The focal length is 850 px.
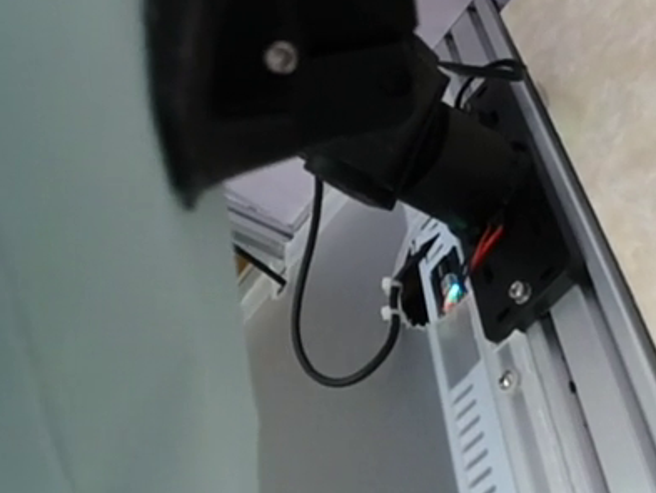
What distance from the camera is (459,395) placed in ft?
1.53

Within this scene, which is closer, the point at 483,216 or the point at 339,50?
the point at 339,50

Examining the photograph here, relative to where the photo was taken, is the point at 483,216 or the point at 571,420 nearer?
the point at 571,420

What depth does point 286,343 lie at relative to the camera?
27.66 inches

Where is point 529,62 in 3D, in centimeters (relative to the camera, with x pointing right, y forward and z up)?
(13.3, 54.5, 12.1)

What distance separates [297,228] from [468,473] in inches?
15.17

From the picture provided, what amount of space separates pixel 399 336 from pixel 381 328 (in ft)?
0.09

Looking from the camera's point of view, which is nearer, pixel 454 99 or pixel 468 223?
pixel 468 223

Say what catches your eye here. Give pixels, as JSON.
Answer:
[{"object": "envelope", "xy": [12, 229]}]

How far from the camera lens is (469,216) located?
48.3 centimetres

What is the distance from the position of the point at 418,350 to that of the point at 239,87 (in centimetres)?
37.4

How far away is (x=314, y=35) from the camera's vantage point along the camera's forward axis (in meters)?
0.18

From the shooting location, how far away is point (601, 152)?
1.454 ft

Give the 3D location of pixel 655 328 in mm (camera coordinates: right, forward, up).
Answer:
(145, 361, -37)

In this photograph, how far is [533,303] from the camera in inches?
16.82

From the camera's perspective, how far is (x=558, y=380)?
0.41 metres

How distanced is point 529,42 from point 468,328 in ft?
0.68

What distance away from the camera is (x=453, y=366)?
19.03 inches
